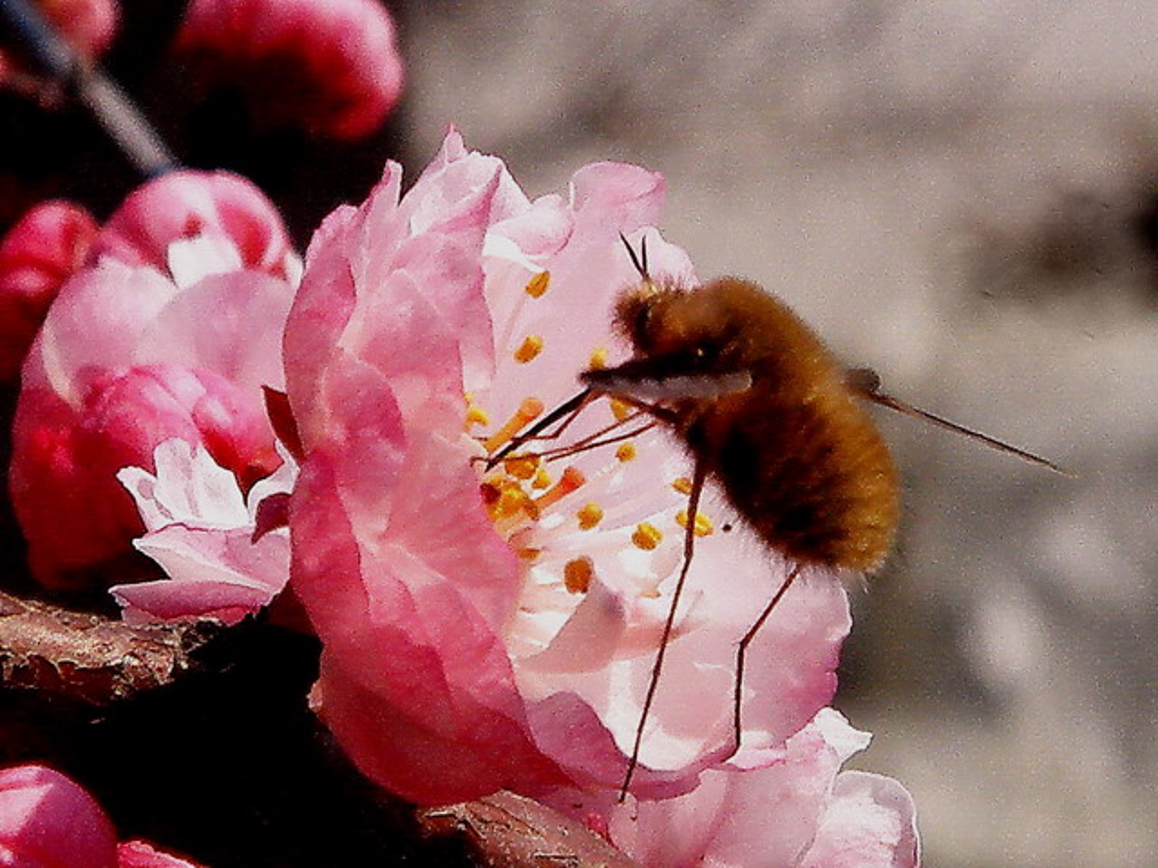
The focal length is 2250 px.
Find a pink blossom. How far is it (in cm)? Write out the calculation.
Position in the image: (503, 547)
Edge pixels: (389, 167), (612, 801)
Size in pixels = sqrt((612 - 389)^2 + (801 - 167)^2) = 672 px
Physical size: about 2.0 cm
Depth = focal length * physical size / size in pixels = 2250 * 2.0 / 672 = 6.7 cm
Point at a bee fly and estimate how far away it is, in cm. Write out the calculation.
Position in the image: (753, 431)
Edge pixels: (623, 241), (867, 572)
Size in pixels = sqrt((867 - 623)^2 + (572 - 241)^2) = 411 px
Physical size: about 1.2 cm
Depth = focal length * physical size / size in pixels = 2250 * 1.2 / 411 = 6.6 cm
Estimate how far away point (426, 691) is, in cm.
6.2
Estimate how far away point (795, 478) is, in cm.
6.6
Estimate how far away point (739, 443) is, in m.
0.07
